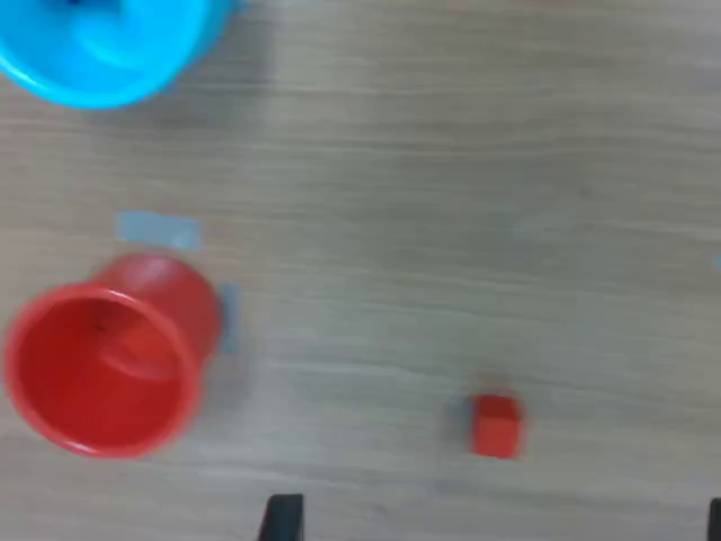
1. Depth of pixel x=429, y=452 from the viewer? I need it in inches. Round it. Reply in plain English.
Along the camera's viewing axis, pixel x=429, y=452 is 17 in out.
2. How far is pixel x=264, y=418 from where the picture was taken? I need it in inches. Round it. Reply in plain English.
Pixel x=264, y=418 is at a depth of 17 in.
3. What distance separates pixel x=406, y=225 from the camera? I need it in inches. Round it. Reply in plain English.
Seen from the camera, pixel x=406, y=225 lies at a depth of 14 in.
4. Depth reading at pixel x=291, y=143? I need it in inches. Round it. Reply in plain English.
The distance between the lens and pixel x=291, y=143 is 14 in.
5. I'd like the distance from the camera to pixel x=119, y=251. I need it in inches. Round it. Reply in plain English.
From the lens, pixel x=119, y=251 is about 15 in away.
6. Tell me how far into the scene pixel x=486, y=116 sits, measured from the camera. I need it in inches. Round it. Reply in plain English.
Measured from the camera, pixel x=486, y=116 is 14 in away.
